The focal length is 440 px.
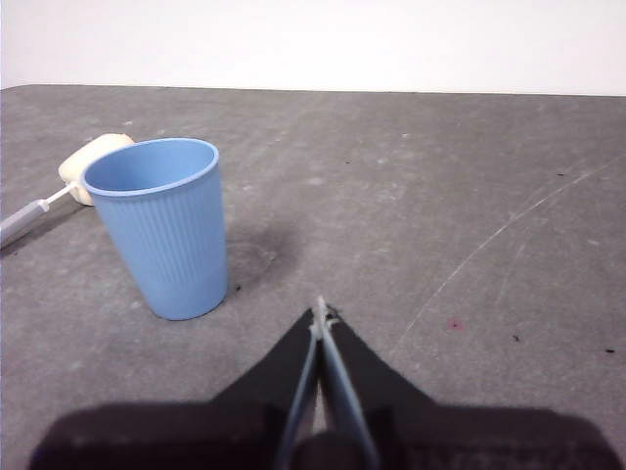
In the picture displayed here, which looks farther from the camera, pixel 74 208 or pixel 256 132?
pixel 256 132

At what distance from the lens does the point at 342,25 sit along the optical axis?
2.252 ft

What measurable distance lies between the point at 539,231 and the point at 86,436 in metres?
0.380

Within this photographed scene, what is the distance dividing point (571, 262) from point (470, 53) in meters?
0.439

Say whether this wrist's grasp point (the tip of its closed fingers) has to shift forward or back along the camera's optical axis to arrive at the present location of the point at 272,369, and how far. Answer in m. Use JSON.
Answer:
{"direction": "back", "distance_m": 0.043}

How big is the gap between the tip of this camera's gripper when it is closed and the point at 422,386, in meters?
0.145

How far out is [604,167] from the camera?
0.455 meters

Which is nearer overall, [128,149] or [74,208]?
[128,149]

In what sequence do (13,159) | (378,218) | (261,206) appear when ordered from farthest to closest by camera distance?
(13,159) > (261,206) > (378,218)

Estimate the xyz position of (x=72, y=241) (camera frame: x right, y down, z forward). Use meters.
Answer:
(-0.226, 0.007, 0.404)

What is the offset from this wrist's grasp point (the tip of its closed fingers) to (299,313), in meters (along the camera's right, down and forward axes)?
(-0.015, 0.030, 0.174)

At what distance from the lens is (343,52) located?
71.0 centimetres

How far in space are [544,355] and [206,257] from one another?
218 mm

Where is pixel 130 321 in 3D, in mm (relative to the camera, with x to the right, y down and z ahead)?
(-134, 62, 312)

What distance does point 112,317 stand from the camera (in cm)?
31.6

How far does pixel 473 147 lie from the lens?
1.708 ft

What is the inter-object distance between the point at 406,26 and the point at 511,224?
41.5 centimetres

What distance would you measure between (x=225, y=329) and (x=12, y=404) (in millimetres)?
129

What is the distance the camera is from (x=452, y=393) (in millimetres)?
247

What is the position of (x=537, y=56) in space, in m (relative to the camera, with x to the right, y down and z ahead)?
(0.311, -0.255, 0.637)

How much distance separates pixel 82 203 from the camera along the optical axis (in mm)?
459

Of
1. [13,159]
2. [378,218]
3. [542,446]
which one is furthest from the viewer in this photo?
[13,159]

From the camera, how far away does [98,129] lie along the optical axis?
2.146ft

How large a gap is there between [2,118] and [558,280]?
2.763ft

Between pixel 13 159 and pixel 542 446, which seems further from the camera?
pixel 13 159

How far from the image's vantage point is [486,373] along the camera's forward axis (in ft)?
0.840

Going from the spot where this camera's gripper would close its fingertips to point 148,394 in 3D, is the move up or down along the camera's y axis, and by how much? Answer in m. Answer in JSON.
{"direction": "down", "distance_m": 0.068}
